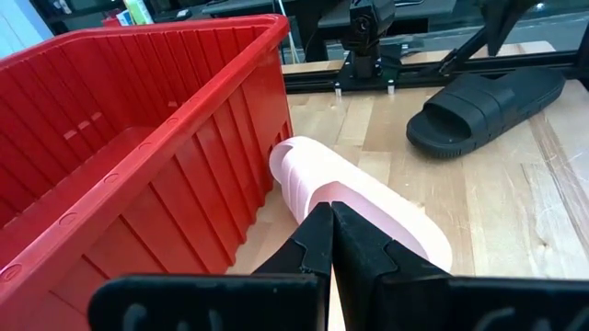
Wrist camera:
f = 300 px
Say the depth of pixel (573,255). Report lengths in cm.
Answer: 28.7 centimeters
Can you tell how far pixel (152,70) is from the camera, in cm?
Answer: 53.9 centimeters
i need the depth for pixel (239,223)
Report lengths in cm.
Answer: 35.7 centimeters
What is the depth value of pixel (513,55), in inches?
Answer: 21.8 inches
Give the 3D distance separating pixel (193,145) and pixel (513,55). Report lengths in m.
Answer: 0.609 meters
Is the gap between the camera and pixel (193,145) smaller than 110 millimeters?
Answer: no
